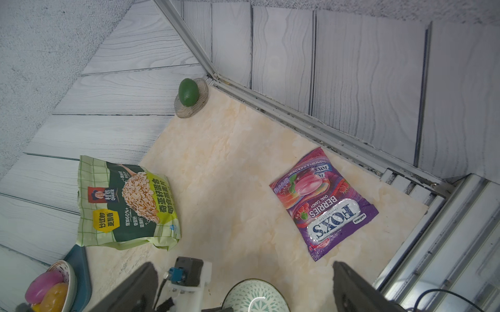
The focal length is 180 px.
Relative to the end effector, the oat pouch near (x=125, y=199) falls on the left.
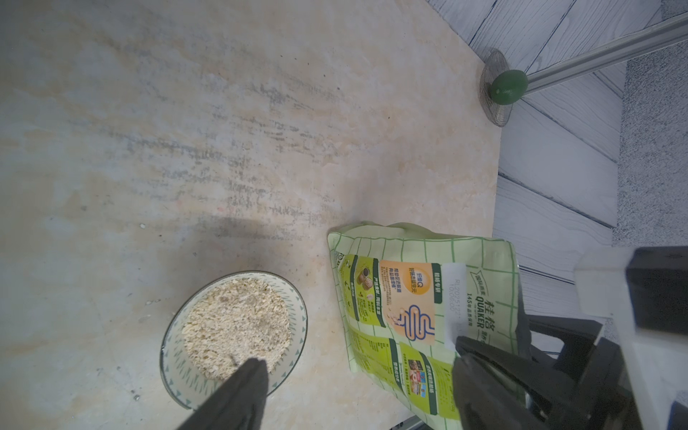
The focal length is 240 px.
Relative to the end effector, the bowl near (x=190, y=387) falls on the left.
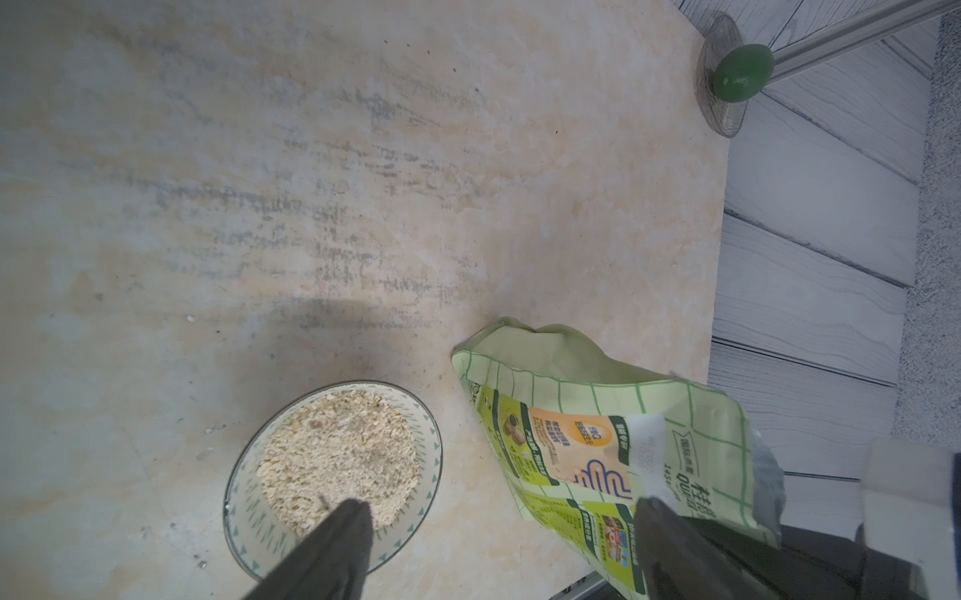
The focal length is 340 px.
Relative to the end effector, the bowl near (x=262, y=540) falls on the left.
